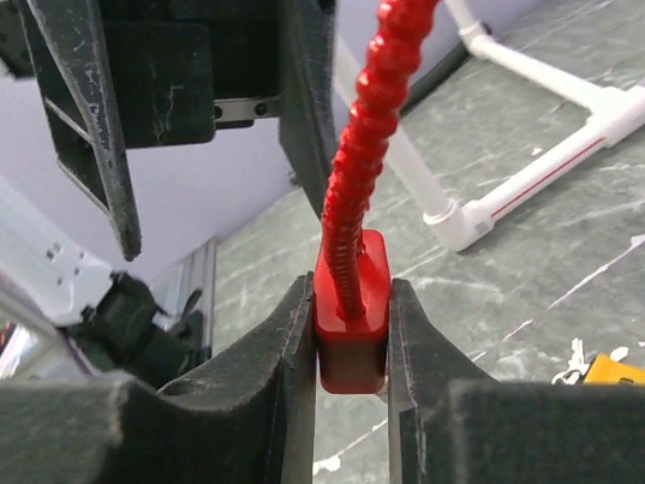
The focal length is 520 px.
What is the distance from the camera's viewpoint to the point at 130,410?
0.036m

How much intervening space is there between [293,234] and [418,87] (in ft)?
0.979

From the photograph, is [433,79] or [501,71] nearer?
[501,71]

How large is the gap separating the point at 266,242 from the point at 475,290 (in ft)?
1.304

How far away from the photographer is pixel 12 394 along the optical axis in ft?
0.118

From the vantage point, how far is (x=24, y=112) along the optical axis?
762 millimetres

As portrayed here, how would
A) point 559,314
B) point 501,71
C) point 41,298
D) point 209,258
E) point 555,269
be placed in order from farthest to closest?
1. point 209,258
2. point 501,71
3. point 41,298
4. point 555,269
5. point 559,314

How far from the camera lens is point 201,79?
205mm

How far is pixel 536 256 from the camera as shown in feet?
1.382

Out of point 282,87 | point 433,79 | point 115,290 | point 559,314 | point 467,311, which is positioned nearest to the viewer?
point 282,87

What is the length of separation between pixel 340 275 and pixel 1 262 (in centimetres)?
49.9

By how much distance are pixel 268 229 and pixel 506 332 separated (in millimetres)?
473

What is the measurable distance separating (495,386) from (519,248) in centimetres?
43.7

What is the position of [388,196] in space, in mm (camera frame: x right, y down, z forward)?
(83, -57, 643)

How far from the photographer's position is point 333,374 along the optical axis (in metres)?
0.123

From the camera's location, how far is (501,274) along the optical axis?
17.03 inches

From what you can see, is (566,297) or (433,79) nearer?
(566,297)

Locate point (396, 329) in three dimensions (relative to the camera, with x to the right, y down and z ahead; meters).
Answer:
(0.015, 0.017, 0.101)

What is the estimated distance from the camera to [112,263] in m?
0.897

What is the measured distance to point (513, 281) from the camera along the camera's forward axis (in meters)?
0.418

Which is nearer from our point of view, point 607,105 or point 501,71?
point 607,105

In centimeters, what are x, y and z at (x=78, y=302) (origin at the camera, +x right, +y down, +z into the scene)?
(-23.8, 5.9, 54.2)

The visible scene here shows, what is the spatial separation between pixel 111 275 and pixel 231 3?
44.6cm
